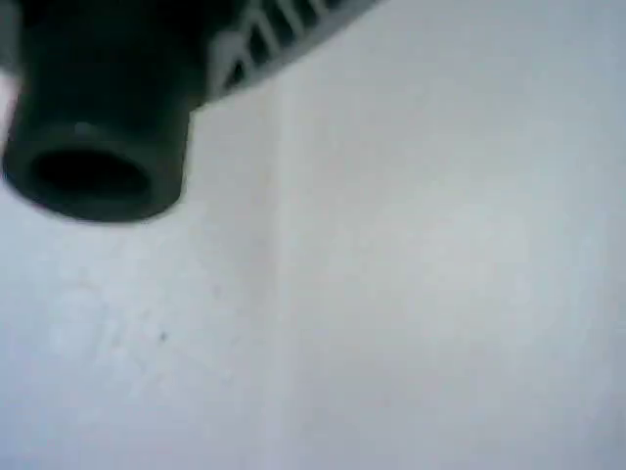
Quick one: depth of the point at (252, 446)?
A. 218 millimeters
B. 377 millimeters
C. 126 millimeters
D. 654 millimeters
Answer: A
